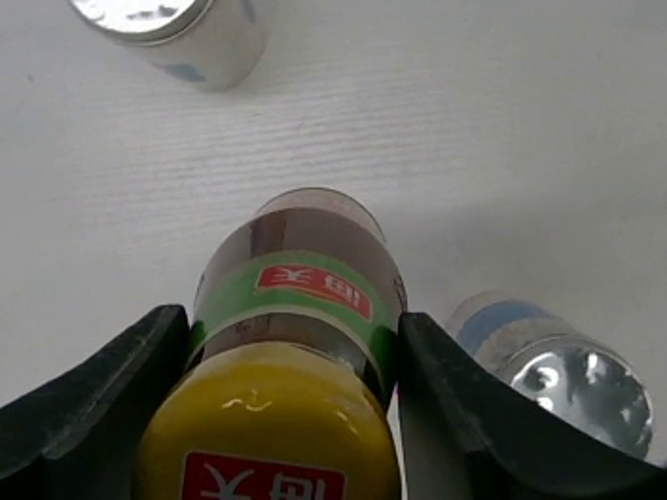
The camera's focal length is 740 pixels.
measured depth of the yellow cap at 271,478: 90 millimetres.
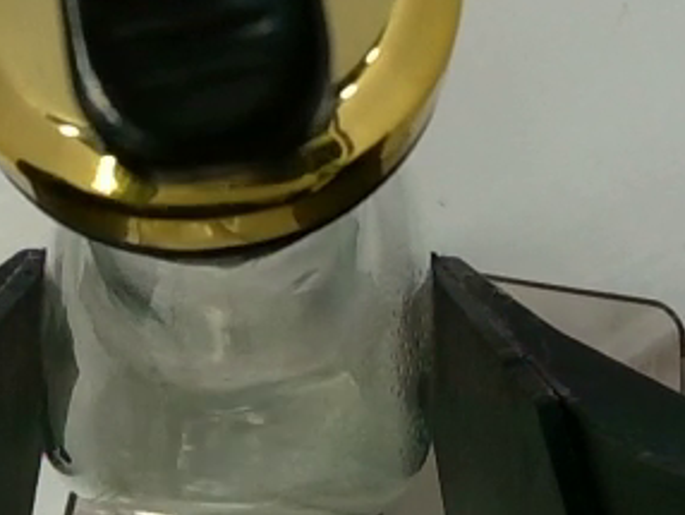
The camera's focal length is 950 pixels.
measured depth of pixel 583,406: 89 millimetres.
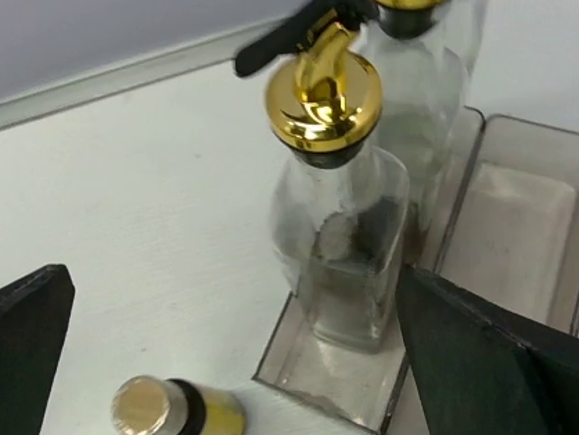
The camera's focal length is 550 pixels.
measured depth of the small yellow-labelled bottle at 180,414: 258 millimetres.
